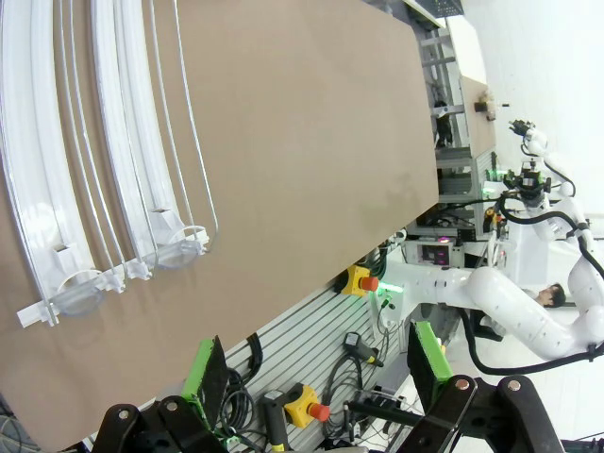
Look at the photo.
depth at the rack at pixel <119, 156>: 31.9cm
distance camera to the spot at pixel <386, 30>: 79.5cm
nearest pick (the spot at pixel <49, 198>, the spot at pixel <156, 113>): the spot at pixel <49, 198>
range to the spot at pixel <386, 331>: 109.9cm
d(the spot at pixel <560, 389>, the rack at pixel <119, 156>): 370.2cm
nearer the camera, the spot at pixel <560, 389> or the spot at pixel <204, 253>: the spot at pixel <204, 253>
